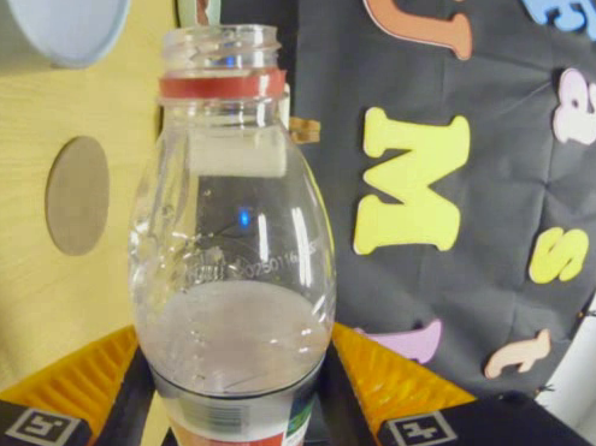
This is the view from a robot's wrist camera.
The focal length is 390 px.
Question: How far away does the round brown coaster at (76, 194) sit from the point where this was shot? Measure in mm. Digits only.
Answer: 309

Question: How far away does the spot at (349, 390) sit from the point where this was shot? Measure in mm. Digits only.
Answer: 106

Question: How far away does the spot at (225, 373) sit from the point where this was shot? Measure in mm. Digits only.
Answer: 102

